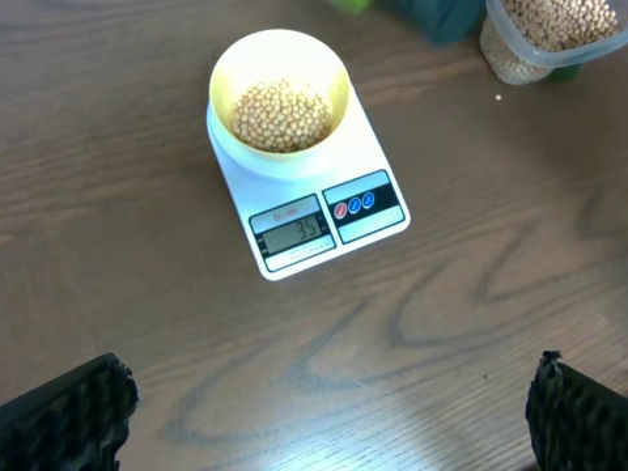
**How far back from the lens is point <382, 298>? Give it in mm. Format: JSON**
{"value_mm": 400}

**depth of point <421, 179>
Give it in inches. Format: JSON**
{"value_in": 17.1}

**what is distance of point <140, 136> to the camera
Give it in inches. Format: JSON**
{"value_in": 16.9}

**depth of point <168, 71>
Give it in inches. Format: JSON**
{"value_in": 17.7}

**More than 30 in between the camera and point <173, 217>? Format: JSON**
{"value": false}

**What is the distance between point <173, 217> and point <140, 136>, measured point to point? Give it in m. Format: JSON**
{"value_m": 0.092}

